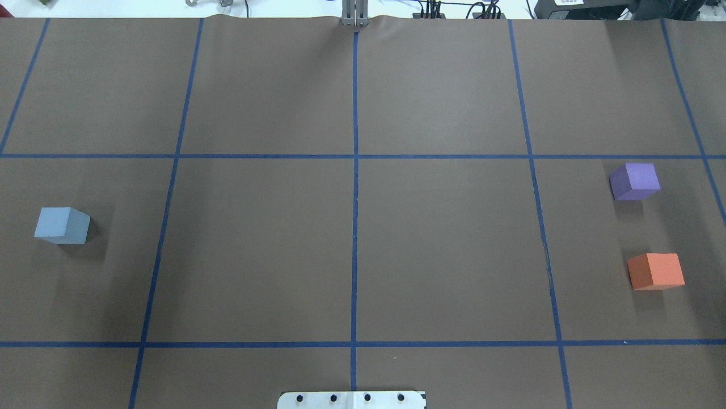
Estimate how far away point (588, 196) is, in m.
0.870
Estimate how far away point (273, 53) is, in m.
0.998
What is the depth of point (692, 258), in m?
0.827
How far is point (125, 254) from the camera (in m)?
0.816
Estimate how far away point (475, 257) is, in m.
0.822
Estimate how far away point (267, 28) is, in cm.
102.7
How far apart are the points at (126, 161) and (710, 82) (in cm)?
140.7
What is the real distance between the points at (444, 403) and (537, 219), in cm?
42.0
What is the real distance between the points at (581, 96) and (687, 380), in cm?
64.2
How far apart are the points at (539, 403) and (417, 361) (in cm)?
23.3
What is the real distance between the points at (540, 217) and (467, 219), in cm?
15.8
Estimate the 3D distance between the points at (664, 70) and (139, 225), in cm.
129.5
